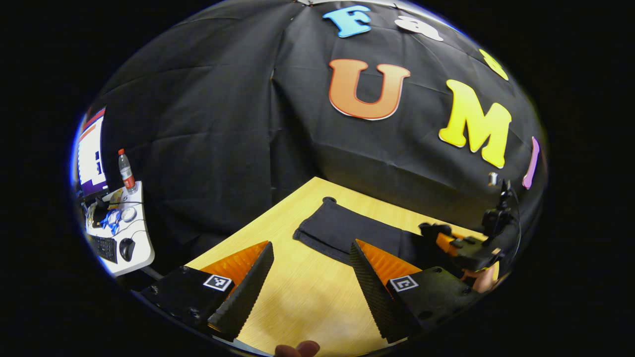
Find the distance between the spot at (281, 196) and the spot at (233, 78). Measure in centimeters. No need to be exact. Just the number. 73
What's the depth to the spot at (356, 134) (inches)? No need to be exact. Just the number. 22
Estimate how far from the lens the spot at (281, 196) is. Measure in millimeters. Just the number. 875
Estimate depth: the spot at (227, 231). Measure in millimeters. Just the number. 750
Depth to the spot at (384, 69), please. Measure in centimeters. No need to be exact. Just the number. 40
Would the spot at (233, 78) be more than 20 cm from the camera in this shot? yes
